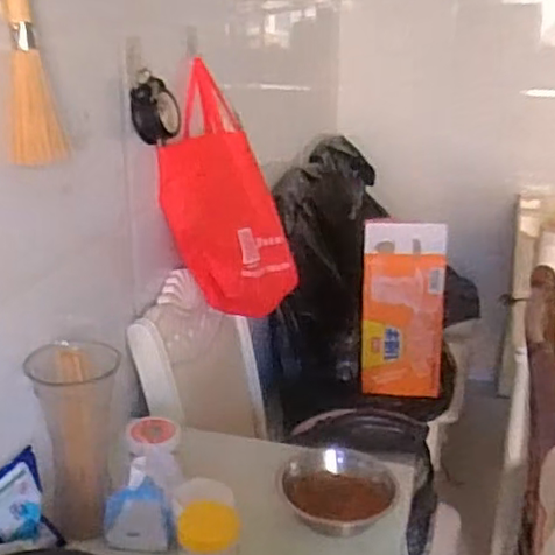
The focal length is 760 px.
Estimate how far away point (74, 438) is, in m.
0.956
